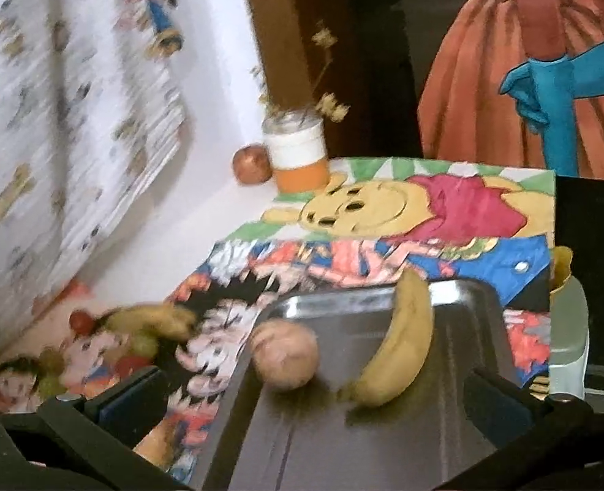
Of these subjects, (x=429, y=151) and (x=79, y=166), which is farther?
(x=429, y=151)

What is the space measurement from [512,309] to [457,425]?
0.124 meters

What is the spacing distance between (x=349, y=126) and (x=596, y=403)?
853 millimetres

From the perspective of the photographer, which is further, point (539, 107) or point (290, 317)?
point (539, 107)

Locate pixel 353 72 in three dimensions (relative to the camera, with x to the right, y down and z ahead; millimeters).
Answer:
(91, -315, 790)

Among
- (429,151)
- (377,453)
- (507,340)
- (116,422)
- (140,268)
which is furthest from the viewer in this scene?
(429,151)

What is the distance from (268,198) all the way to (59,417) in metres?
0.599

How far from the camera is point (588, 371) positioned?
90.6 cm

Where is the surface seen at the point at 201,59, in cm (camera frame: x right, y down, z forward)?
(-15.8, -29.2, 66.8)

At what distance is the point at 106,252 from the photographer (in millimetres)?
557

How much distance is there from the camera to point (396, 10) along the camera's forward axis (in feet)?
2.430

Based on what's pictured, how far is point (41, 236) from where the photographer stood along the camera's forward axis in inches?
17.40

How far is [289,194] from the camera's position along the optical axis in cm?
65.8

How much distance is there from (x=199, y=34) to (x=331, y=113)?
0.279 metres

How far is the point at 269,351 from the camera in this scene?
31.2cm

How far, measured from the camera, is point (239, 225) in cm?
60.6

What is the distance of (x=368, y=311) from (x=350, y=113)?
0.499 meters

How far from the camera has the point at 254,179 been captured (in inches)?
27.98

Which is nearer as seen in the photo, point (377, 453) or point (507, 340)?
point (377, 453)

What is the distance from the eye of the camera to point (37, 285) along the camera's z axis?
0.445 m

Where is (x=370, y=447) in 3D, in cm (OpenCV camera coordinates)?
(4.3, 12.9, 27.1)

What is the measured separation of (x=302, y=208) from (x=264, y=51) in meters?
0.263

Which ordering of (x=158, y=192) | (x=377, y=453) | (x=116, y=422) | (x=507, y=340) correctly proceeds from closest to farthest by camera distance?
(x=116, y=422) → (x=377, y=453) → (x=507, y=340) → (x=158, y=192)
